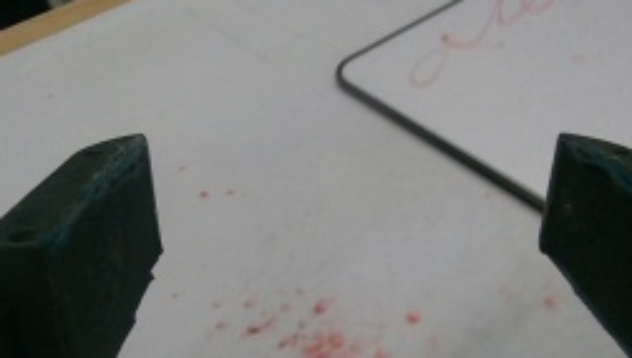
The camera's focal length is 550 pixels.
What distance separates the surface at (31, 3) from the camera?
1541 millimetres
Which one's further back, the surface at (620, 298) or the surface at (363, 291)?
the surface at (363, 291)
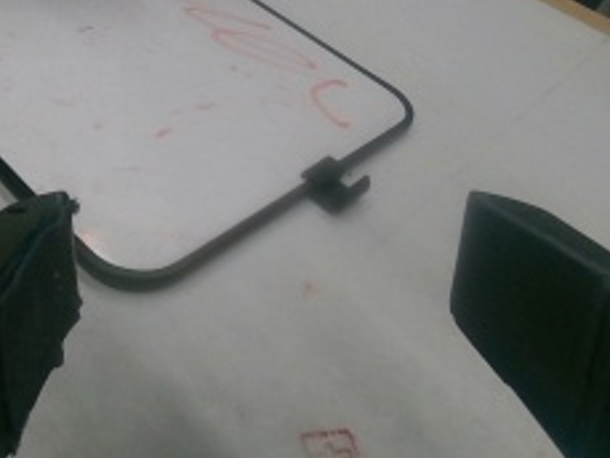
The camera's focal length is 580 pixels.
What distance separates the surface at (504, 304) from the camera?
94 millimetres
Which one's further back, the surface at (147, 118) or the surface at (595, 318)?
the surface at (147, 118)
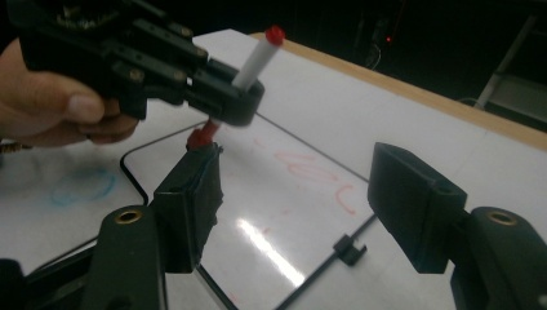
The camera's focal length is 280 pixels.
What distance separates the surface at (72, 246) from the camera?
196 millimetres
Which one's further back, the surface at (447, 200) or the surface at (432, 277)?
the surface at (432, 277)
